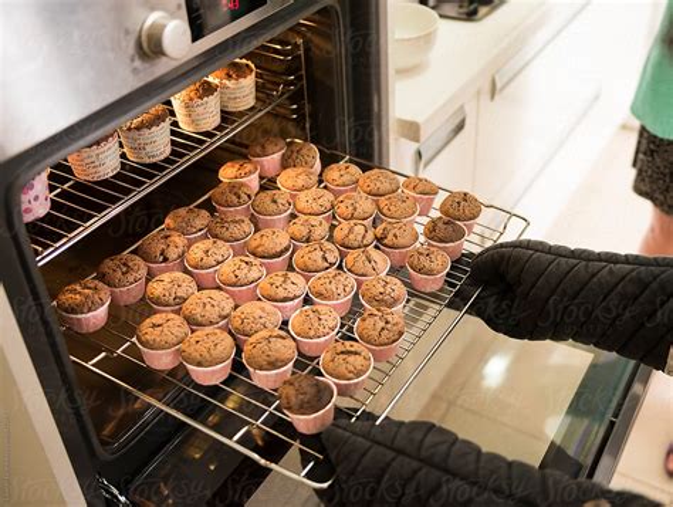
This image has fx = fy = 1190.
From the camera's viewpoint, the closer of the chocolate chip muffin seen at column 208, row 348 and the oven knob is the oven knob.
From the camera's viewpoint, the closer of the surface at column 101, row 40 and the baked muffin seen at column 208, row 308 is the surface at column 101, row 40.
From the camera's viewpoint, the closer of the cupcake seen at column 161, row 340 and the surface at column 9, row 88 is the surface at column 9, row 88.
